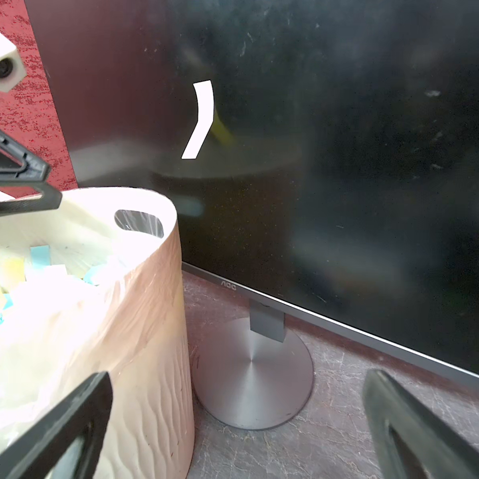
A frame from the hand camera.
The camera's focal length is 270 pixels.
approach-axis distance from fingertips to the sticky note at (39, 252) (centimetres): 23.5
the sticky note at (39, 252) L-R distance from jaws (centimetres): left 25.2
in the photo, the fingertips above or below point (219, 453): above
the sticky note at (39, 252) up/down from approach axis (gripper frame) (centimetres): down 8.5
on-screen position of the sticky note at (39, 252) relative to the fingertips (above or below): above
